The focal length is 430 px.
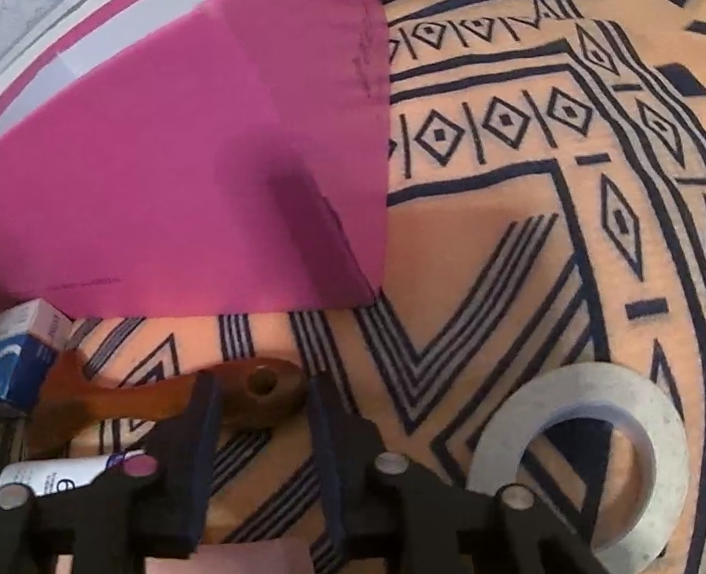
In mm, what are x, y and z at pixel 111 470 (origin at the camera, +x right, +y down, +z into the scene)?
(-45, 36, 67)

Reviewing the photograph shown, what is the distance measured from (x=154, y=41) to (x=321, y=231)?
64 millimetres

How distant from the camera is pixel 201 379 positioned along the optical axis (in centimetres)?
10.6

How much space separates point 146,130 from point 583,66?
20.8 cm

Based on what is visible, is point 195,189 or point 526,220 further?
point 526,220

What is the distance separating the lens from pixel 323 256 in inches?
4.83

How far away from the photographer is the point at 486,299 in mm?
129

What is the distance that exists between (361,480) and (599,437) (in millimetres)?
65

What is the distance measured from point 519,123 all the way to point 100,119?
6.37 inches

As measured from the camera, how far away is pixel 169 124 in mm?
84

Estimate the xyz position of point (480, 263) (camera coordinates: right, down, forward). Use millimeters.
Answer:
(43, -7, 137)

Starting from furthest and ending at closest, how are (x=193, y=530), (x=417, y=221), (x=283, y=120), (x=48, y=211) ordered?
(x=417, y=221)
(x=48, y=211)
(x=283, y=120)
(x=193, y=530)

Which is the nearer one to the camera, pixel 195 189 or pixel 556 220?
pixel 195 189

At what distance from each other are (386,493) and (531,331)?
0.066 meters

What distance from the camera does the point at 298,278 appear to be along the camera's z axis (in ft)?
0.440

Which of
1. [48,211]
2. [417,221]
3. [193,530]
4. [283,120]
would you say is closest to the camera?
[193,530]

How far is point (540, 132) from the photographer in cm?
16.1

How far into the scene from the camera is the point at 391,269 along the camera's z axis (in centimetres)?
14.8

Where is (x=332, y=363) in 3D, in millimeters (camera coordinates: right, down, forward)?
(-6, 24, 134)

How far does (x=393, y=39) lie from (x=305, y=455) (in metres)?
0.245

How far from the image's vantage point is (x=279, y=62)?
3.35 inches

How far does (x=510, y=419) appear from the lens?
9.7cm

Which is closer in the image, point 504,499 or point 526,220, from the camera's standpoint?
point 504,499
